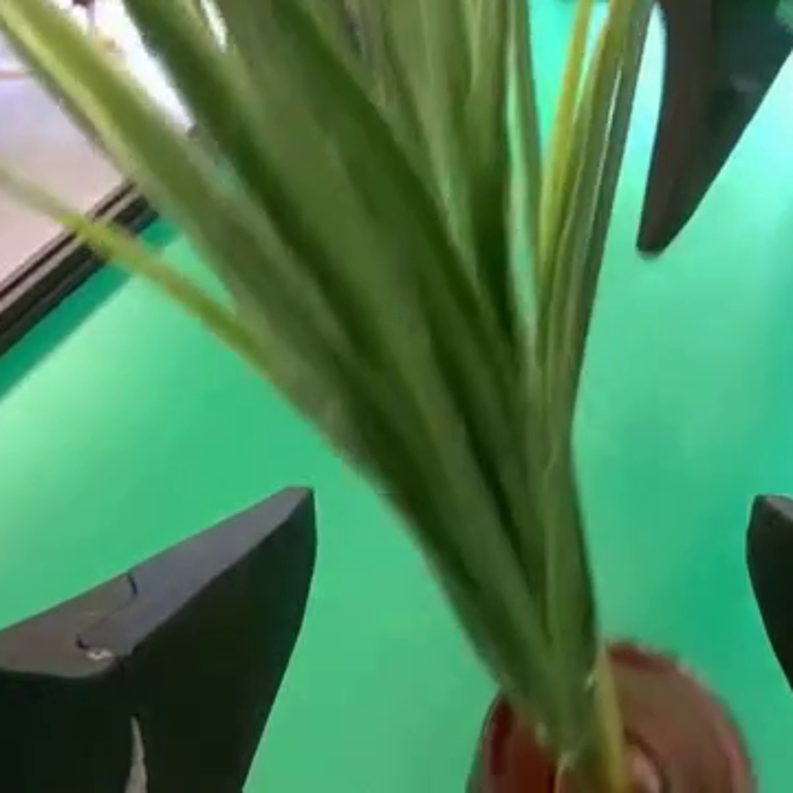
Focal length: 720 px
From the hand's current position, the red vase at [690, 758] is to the right.
